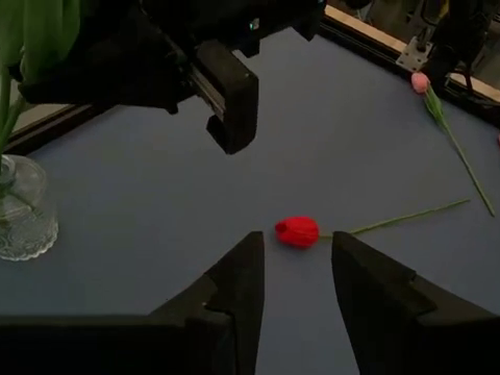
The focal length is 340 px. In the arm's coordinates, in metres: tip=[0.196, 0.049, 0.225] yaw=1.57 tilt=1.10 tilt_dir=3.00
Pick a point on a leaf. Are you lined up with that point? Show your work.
Leaf: at (9, 32)
Going straight down, the gripper lands: below the picture
Error right in the picture ≈ -0.141 m
Error up in the picture ≈ 0.111 m
Picture right, in the arm's axes = (cos(yaw), sin(yaw)) = (cos(1.57), sin(1.57)) = (0.001, 1.000)
Picture up, in the arm's axes = (-sin(yaw), cos(yaw)) = (-1.000, 0.001)
Move = error right × picture right + error up × picture up = -0.141 × (0.001, 1.000) + 0.111 × (-1.000, 0.001) = (-0.111, -0.141) m
Target = tip + move = (0.196, 0.049) + (-0.111, -0.141) = (0.085, -0.092) m
Length of the move = √((-0.111)² + (-0.141)²) = 0.179 m
Lined up (within 0.02 m)? 0.179 ≥ 0.02, so no
